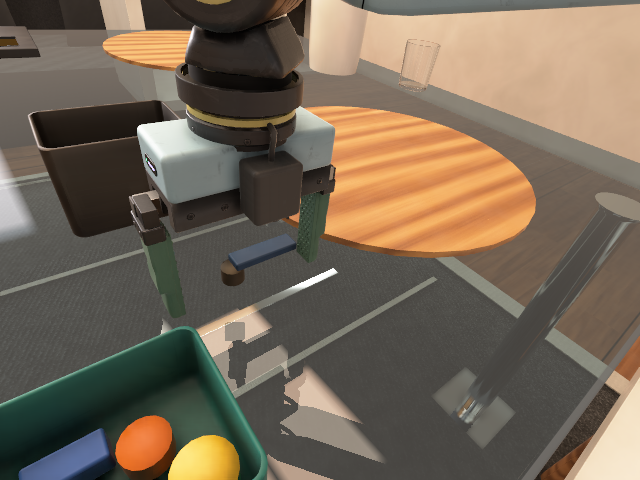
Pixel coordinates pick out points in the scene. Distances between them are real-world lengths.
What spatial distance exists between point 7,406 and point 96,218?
192mm

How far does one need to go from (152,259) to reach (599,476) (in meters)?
0.643

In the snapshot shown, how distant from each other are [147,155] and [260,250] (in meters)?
0.134

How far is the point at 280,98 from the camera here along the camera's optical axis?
182 mm

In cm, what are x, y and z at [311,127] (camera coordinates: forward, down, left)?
(22.4, -7.1, 0.5)

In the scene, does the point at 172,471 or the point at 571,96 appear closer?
the point at 172,471

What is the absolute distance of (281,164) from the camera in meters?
0.198

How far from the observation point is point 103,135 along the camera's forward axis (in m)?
0.370

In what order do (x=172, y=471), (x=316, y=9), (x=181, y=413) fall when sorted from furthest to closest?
(x=316, y=9) → (x=181, y=413) → (x=172, y=471)

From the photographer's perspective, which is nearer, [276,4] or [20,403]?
[276,4]

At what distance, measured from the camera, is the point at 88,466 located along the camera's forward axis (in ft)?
0.592

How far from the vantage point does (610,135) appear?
2416 mm

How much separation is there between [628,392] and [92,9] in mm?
3007

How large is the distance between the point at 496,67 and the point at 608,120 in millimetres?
912

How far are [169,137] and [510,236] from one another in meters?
0.370

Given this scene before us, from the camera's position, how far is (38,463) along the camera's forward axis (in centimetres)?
17.9

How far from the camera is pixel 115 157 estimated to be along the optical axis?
0.306 m

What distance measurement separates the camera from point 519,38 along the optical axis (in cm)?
267.0

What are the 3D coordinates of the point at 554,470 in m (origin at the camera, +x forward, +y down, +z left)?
(0.859, 0.558, -0.568)

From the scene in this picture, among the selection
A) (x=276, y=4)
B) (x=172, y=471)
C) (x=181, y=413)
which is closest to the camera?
(x=276, y=4)

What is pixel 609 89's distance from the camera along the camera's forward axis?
234.6 centimetres

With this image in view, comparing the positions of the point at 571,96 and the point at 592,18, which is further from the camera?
the point at 571,96

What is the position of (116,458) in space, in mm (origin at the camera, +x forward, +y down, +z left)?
(199, 122, 114)
